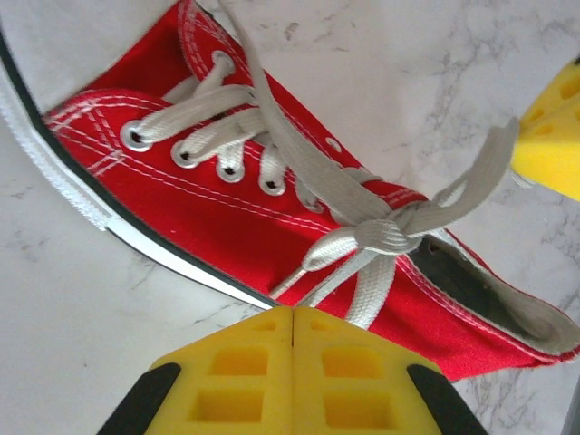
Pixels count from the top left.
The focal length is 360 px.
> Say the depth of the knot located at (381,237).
Approximately 10.0cm.
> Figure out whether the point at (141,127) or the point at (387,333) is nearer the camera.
The point at (141,127).
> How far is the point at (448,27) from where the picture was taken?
Approximately 27.2cm.
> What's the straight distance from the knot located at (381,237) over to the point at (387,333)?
Approximately 5.6cm.
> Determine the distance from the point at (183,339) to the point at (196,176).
Approximately 6.7cm.
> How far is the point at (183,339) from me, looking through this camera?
Approximately 14.3cm.
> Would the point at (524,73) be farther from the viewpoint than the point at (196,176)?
Yes.
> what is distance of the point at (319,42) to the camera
Approximately 20.9cm.
